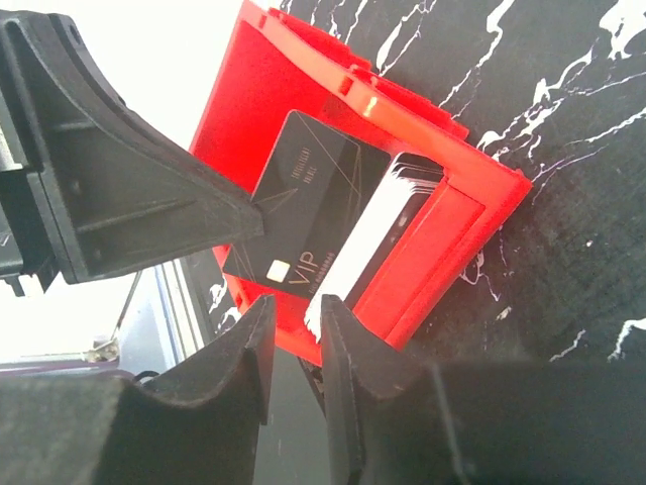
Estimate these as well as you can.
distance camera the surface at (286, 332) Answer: 209 mm
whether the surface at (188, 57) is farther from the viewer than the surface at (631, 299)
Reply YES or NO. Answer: YES
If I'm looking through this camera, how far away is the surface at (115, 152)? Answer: 168 mm
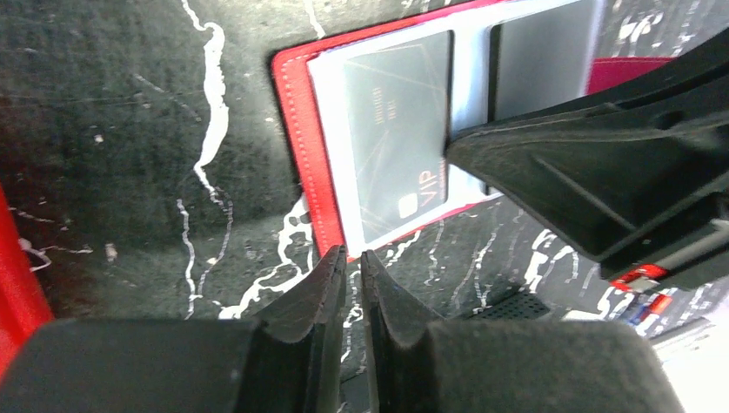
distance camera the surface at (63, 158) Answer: 117 mm
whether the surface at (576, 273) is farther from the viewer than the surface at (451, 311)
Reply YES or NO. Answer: YES
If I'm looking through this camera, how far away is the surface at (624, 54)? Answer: 212 mm
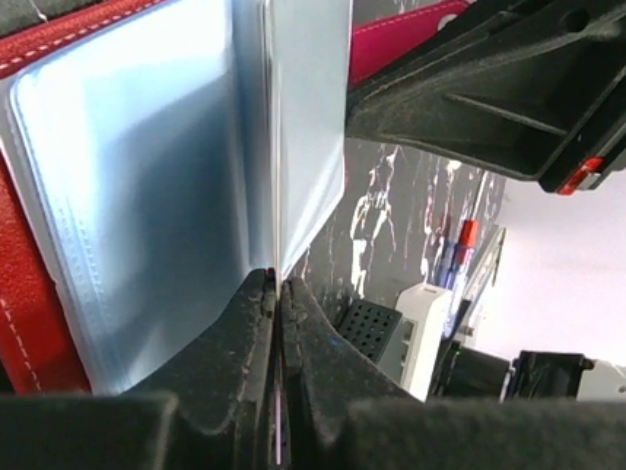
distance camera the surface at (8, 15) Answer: 100 mm
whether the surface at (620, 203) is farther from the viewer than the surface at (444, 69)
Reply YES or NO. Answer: YES
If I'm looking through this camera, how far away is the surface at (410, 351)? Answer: 410 mm
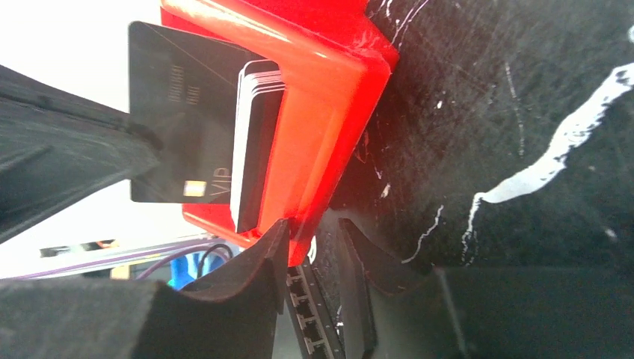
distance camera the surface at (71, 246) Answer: 635 mm
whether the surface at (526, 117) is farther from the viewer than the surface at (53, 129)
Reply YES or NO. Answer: NO
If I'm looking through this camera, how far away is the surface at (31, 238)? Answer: 589 mm
